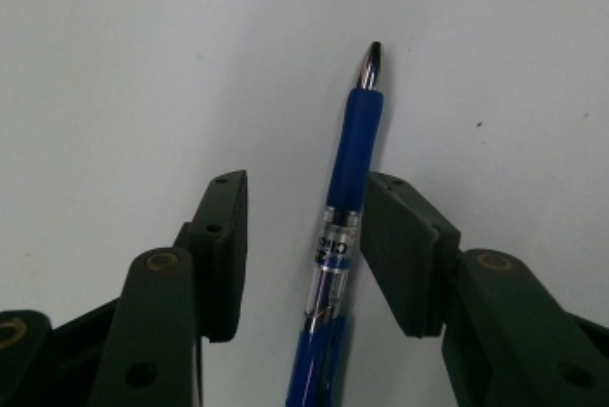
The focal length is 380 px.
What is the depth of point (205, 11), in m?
0.15
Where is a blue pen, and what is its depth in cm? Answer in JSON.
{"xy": [317, 352], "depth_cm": 12.4}
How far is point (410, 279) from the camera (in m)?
0.08
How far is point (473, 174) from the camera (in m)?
0.12
